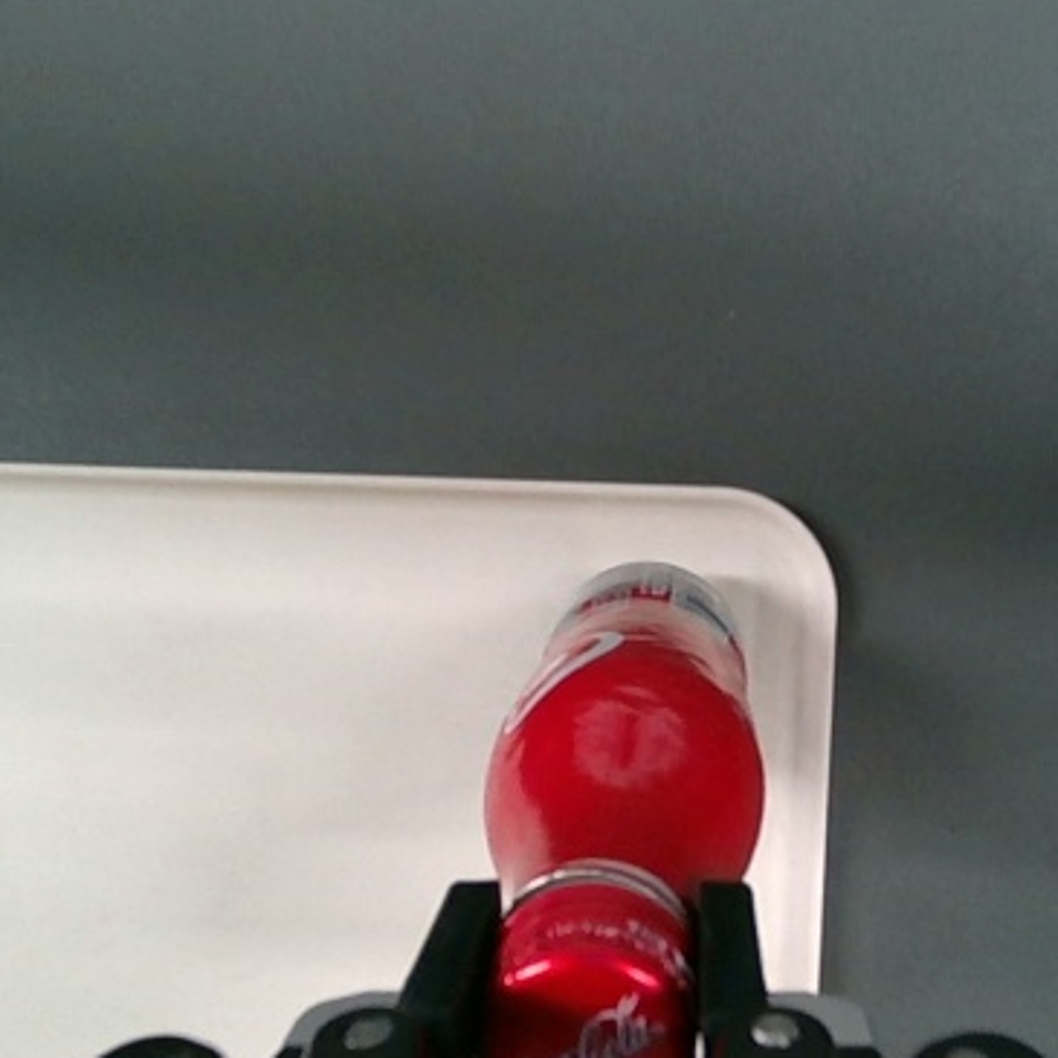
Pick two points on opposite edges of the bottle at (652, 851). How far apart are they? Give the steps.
True span ~ 4.2 cm
Opposite edges: (490, 850), (751, 853)
Span in the image = sqrt((751 - 490)**2 + (853 - 850)**2) = 261 px
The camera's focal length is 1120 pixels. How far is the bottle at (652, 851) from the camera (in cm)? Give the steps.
Distance = focal length * true span / span in the image = 1120 * 4.2 / 261 = 18.0 cm
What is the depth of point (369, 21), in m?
0.345
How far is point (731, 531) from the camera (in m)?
0.341
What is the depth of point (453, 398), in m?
0.346
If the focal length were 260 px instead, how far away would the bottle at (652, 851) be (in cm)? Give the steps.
Distance = focal length * true span / span in the image = 260 * 4.2 / 261 = 4.2 cm
